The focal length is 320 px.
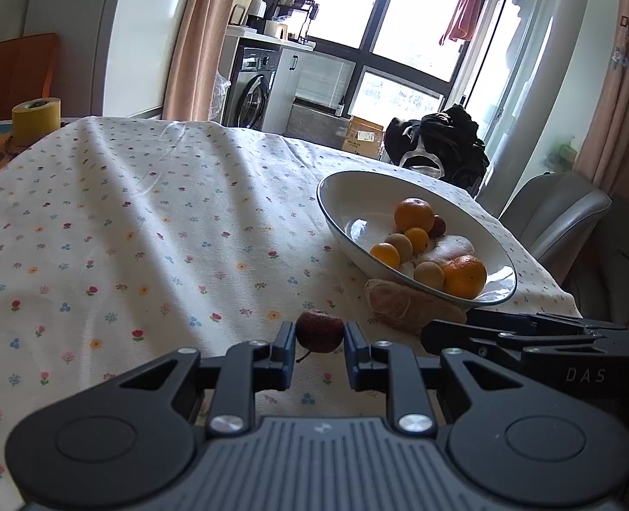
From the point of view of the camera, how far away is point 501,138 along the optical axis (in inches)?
51.21

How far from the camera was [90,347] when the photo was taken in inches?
5.48

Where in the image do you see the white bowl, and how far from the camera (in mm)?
(351,207), 319 mm

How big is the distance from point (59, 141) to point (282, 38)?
6.126 feet

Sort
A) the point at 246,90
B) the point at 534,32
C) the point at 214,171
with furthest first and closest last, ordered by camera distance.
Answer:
the point at 246,90 > the point at 534,32 > the point at 214,171

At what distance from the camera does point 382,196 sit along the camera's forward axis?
1.157ft

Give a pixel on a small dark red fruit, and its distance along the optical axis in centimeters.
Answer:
(319, 330), 13.9 centimeters

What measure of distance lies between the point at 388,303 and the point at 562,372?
123 millimetres

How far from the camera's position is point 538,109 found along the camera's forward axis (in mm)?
983

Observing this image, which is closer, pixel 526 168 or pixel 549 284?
pixel 549 284

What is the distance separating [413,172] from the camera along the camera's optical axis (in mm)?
559

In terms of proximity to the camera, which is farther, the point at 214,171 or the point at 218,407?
the point at 214,171

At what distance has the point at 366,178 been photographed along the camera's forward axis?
1.146ft

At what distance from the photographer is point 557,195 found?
3.150 ft

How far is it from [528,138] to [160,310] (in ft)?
4.667

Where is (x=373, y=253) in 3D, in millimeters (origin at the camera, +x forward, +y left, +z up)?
(254, -47, 1)

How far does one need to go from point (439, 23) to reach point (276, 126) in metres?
1.679

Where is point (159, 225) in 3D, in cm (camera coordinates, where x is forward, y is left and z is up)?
(23.4, 12.3, 2.4)

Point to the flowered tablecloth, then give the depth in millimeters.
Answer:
(152, 242), 203 millimeters

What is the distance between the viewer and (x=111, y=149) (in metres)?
0.315
